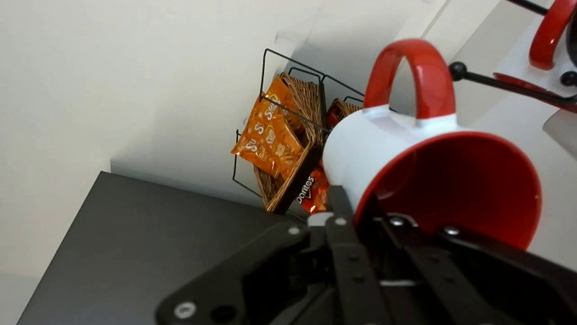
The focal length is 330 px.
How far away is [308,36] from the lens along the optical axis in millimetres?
823

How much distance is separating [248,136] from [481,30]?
619 mm

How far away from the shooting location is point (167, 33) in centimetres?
83.5

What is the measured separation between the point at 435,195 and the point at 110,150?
1143 millimetres

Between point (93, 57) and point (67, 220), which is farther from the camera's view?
point (67, 220)

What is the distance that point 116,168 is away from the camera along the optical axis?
1168mm

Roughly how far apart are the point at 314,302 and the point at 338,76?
2.817 ft

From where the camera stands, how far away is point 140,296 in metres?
0.938

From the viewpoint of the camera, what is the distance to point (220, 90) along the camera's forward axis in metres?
0.935

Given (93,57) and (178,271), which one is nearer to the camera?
(93,57)

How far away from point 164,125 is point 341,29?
597 millimetres

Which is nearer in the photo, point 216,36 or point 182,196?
point 216,36

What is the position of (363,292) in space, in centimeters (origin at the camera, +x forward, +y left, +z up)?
(7.8, -1.7, -3.0)

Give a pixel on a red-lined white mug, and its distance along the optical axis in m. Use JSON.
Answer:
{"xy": [432, 174], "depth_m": 0.204}

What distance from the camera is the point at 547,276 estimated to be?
0.094 m

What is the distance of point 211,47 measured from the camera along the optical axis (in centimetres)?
85.2

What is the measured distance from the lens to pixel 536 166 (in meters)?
0.556

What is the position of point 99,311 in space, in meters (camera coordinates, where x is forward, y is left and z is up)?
(0.886, 0.511, -0.394)
